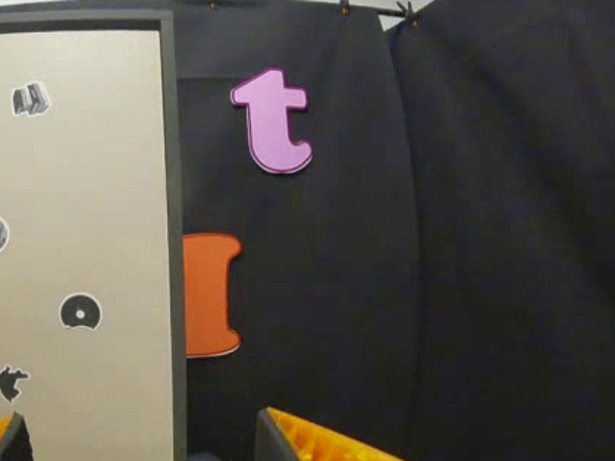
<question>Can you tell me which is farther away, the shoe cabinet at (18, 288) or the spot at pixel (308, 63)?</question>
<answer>The spot at pixel (308, 63)</answer>
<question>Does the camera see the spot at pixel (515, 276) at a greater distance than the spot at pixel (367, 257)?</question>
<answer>No</answer>
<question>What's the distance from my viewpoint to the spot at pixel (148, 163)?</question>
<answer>43.1 centimetres</answer>
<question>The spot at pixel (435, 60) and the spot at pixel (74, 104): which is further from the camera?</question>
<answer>The spot at pixel (435, 60)</answer>
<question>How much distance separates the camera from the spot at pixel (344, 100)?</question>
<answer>118.4 centimetres</answer>
